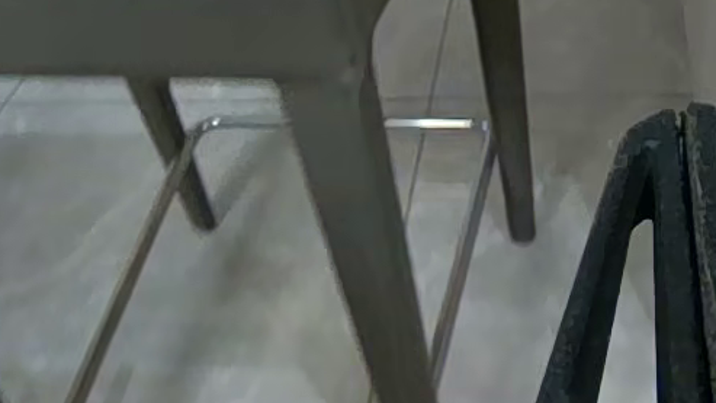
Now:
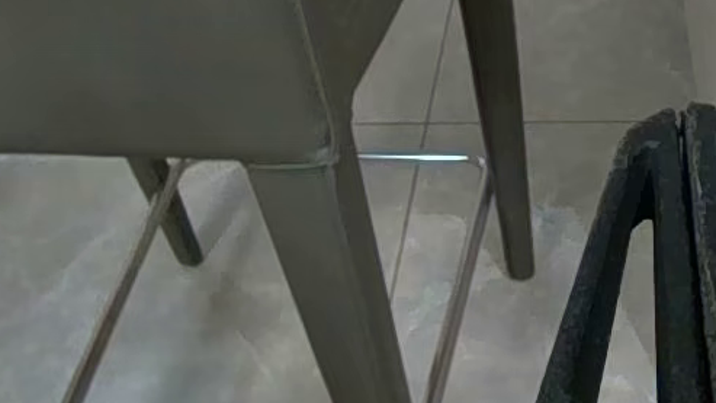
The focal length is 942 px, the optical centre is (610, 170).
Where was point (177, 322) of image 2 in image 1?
[194, 282]
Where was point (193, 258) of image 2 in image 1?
[208, 223]
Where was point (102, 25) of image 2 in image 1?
out of view
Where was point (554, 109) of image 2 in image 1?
[554, 84]
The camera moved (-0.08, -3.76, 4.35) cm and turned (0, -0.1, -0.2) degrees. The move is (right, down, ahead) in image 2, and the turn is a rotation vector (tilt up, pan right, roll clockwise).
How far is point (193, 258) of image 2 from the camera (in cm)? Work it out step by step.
Same point in image 1: (208, 223)
Lens distortion: small
Without the rotation = (208, 223) rotated by (0, 0.1, 0.2) degrees = (210, 222)
Parallax in y = 222 − 258 = -36 px
Pixels from centre = 222 − 170 = 52 px
Depth = (focal length × move down − pixels from centre × move ahead) / parallax = (942 × (-3.76) − 52 × 4.35) / (-36) = (-3541.92 − 226.2) / (-36) = -3768.12 / (-36) = 104.7 cm
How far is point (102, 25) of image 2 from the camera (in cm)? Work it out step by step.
Same point in image 1: out of view, so can't triangulate
Depth by eye ≈ 35.7 cm
